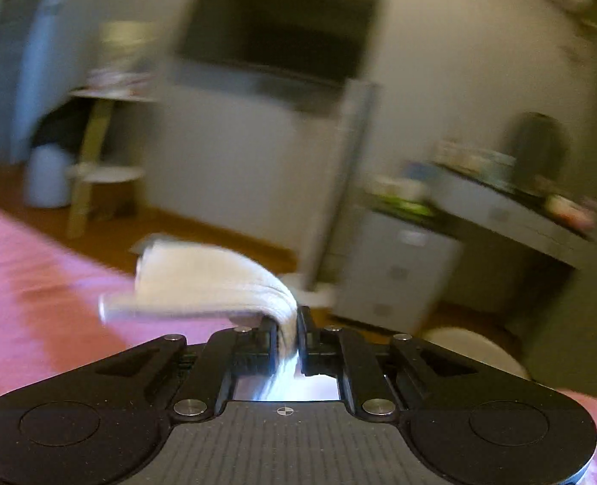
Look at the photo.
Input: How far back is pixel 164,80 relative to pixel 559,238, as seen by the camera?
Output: 0.43 m farther.
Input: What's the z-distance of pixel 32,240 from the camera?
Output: It's 0.39 m away.
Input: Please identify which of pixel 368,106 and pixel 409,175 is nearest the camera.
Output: Pixel 368,106, it seems.
